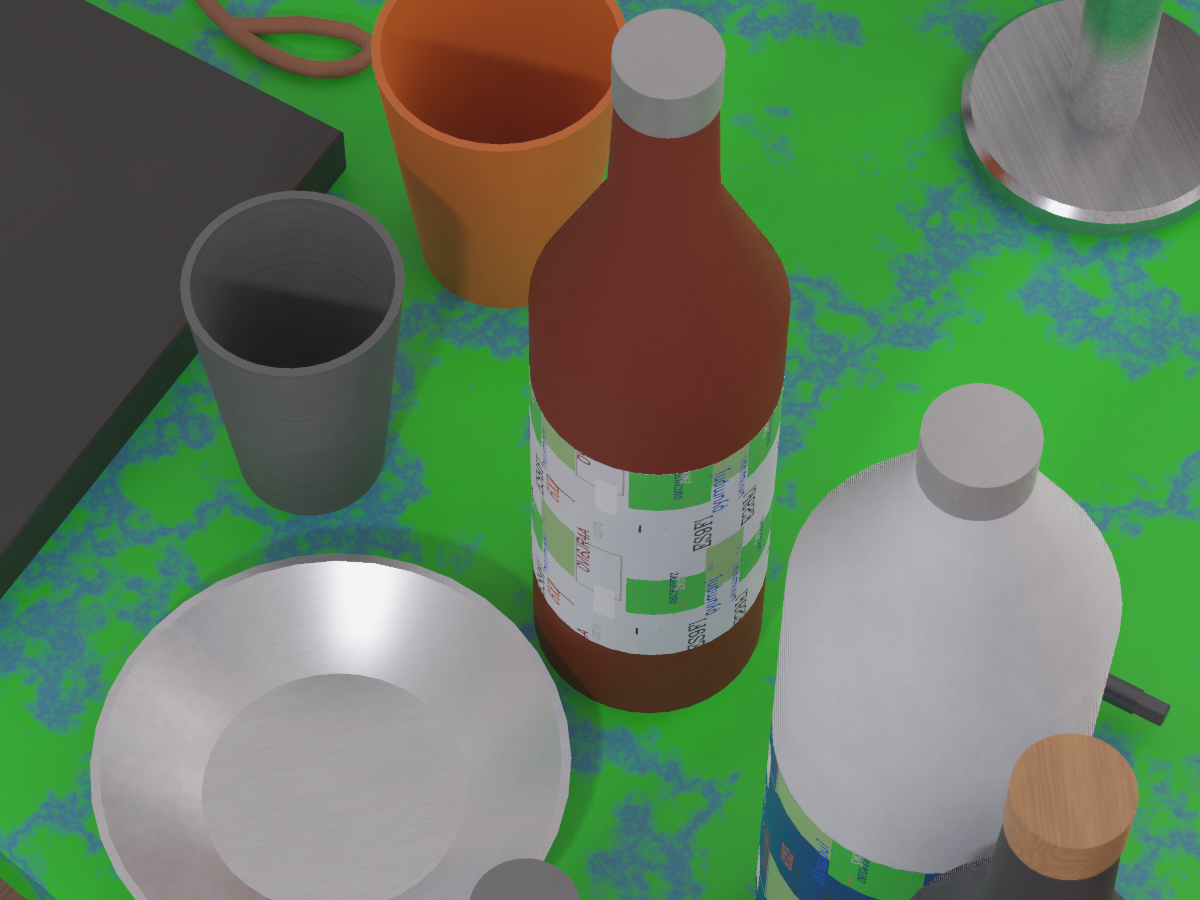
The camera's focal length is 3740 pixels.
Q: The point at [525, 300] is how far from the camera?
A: The point at [525, 300] lies at roughly 1.30 m from the camera.
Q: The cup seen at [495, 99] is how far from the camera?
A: The cup seen at [495, 99] lies at roughly 1.30 m from the camera.
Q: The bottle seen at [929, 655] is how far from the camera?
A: The bottle seen at [929, 655] lies at roughly 0.94 m from the camera.
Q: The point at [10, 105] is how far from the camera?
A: The point at [10, 105] lies at roughly 1.32 m from the camera.
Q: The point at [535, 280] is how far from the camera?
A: The point at [535, 280] lies at roughly 1.08 m from the camera.
